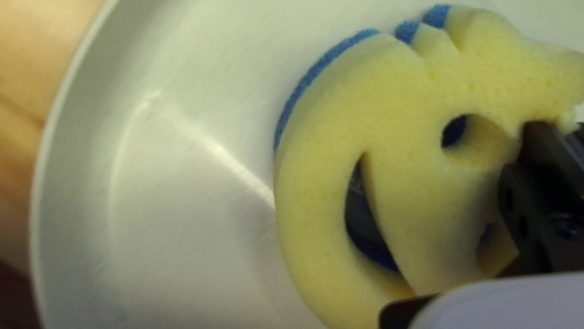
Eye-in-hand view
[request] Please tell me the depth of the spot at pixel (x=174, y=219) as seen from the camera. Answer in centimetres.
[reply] 18.5
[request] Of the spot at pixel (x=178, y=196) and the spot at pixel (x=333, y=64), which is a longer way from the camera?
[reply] spot at pixel (x=178, y=196)
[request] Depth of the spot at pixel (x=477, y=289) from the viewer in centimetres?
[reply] 7.5
